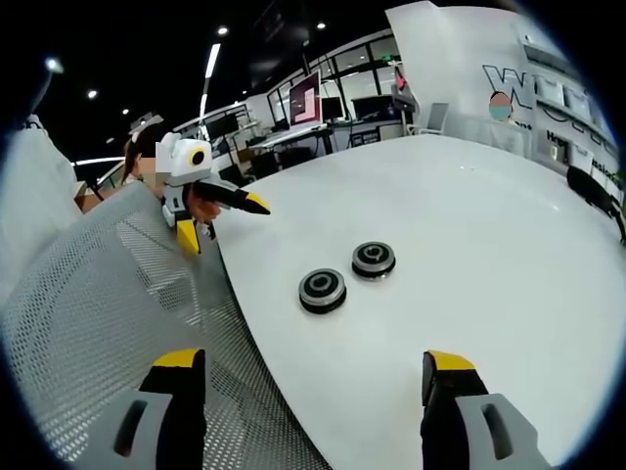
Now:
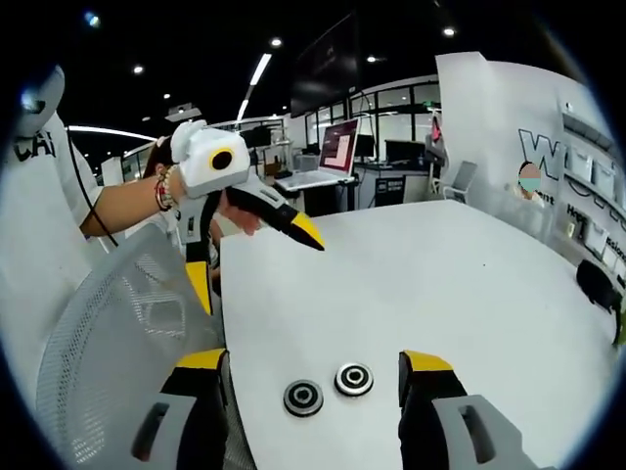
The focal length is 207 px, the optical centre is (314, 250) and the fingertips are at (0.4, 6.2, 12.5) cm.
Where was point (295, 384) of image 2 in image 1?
[310, 275]
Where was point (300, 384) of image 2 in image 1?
[315, 273]
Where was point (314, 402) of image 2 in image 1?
[335, 288]
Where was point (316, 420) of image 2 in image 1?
[340, 314]
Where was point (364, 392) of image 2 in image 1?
[387, 269]
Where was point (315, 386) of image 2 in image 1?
[332, 272]
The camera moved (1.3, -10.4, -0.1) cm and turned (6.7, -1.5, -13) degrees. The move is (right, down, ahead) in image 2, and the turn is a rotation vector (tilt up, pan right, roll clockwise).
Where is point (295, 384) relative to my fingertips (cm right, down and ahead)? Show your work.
Match in image 1: (310, 275)
Lens distortion: too large to triangulate
Estimated depth ≈ 19.8 cm
Right of the camera ≈ -2.1 cm
Down from the camera ≈ 15.1 cm
From the fingertips = (right, down, depth) − fingertips = (-2.1, 15.1, 19.8) − (0.4, 6.2, 12.5) = (-2.5, 8.9, 7.3) cm
Would the fingertips close on that exact spot? no
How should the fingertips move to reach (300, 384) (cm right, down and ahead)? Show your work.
Match in image 1: (315, 273)
Lens distortion: too large to triangulate
Estimated depth ≈ 19.7 cm
Right of the camera ≈ -1.6 cm
Down from the camera ≈ 15.0 cm
From the fingertips = (right, down, depth) − fingertips = (-1.6, 15.0, 19.7) − (0.4, 6.2, 12.5) = (-2.0, 8.8, 7.2) cm
Would the fingertips close on that exact spot? no
